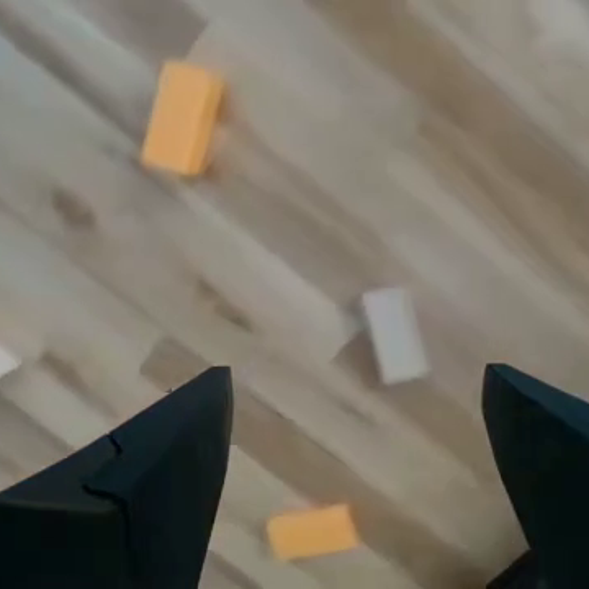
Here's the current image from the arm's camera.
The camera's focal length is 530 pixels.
Q: In a photo editor, should I drag the plain wood block at (391, 336) left or right to bring it horizontally closer to the orange block at (180, 116)? Format: JSON
A: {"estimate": "left"}
Q: To keep a tool well away from the plain wood block at (391, 336), on which side of the orange block at (180, 116) should it wait, left or right in the image? Format: JSON
A: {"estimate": "left"}
